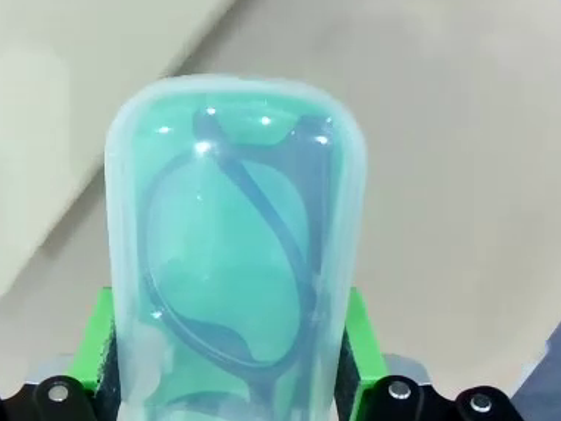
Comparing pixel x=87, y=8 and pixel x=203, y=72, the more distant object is pixel x=203, y=72.
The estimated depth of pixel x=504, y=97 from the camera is 13.8 inches.
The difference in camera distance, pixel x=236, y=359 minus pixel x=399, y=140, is -8.7 inches.
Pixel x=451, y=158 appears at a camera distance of 13.8 inches.
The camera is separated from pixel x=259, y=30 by 12.2 inches.
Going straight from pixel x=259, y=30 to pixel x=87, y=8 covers 4.6 inches.
